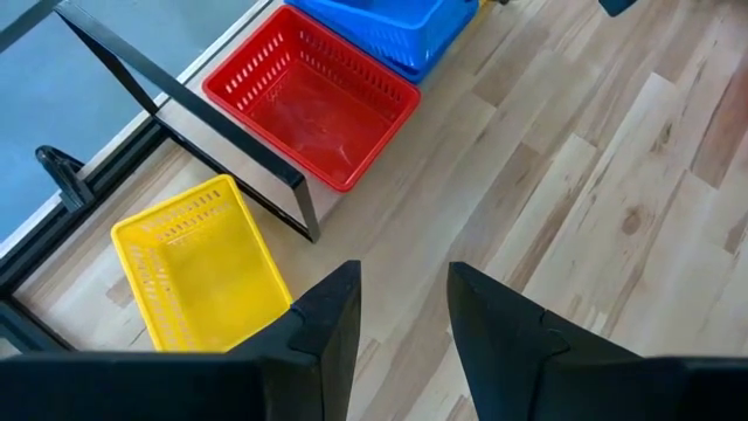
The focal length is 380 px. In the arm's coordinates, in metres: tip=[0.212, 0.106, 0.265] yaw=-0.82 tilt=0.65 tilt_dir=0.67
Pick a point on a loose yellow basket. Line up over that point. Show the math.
Loose yellow basket: at (200, 269)
Where the gripper would land: (371, 316)
Error right in the picture ~ -0.175 m
Error up in the picture ~ 0.046 m
Picture right, in the arm's axes = (cos(yaw), sin(yaw)) = (cos(-0.82), sin(-0.82)) = (0.682, -0.731)
Picture up, in the arm's axes = (-sin(yaw), cos(yaw)) = (0.731, 0.682)
Move = error right * picture right + error up * picture up = -0.175 * (0.682, -0.731) + 0.046 * (0.731, 0.682) = (-0.086, 0.159) m
New position = tip + move = (0.212, 0.106) + (-0.086, 0.159) = (0.126, 0.265) m
Distance to move = sqrt((-0.086)**2 + 0.159**2) = 0.181 m
Lined up before the move (within 0.02 m)? 0.181 >= 0.02, so no
